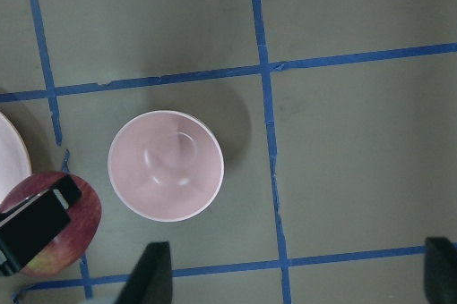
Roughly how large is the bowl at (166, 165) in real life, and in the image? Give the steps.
True size ≈ 12.0 cm
Edges: (107, 165), (223, 165)
Apparent size = 223 - 107 = 116 px
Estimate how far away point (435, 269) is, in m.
0.14
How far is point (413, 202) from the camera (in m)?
0.48
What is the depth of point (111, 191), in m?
0.49
